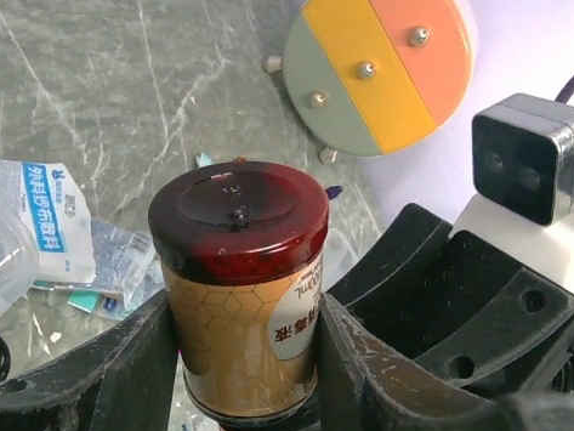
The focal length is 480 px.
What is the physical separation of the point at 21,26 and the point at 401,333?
0.409 m

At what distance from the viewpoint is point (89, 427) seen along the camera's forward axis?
0.225 ft

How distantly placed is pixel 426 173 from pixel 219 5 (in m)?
0.424

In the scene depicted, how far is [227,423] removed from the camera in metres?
0.129

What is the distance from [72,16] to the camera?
0.459 m

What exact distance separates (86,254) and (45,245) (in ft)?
0.099

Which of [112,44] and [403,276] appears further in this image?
[112,44]

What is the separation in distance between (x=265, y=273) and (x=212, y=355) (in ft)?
0.097

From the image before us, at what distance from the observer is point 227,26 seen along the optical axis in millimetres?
667

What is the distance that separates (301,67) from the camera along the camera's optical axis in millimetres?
656

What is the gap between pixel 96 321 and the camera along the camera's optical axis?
0.361m

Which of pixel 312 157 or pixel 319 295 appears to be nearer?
pixel 319 295

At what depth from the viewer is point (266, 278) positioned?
0.102 meters

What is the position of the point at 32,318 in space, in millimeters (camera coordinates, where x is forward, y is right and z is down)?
(325, -181, 73)

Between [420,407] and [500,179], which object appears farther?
[500,179]

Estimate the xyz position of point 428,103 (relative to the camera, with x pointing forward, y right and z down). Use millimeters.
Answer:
(615, 179, -140)

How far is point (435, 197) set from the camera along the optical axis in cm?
82.1
